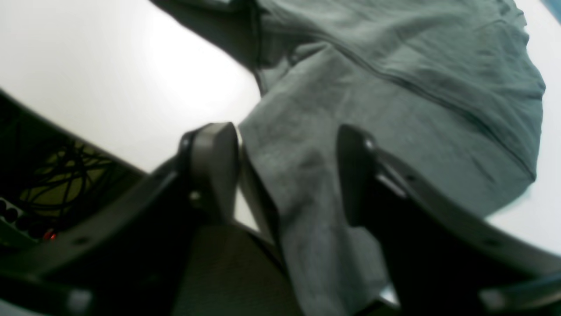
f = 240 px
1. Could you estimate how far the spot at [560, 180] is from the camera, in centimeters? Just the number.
19.6
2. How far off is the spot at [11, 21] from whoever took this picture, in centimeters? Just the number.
12.3
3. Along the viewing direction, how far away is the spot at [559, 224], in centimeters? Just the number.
18.0
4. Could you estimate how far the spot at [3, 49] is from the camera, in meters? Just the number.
0.118
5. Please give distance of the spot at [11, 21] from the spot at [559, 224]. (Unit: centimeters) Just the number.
38.1
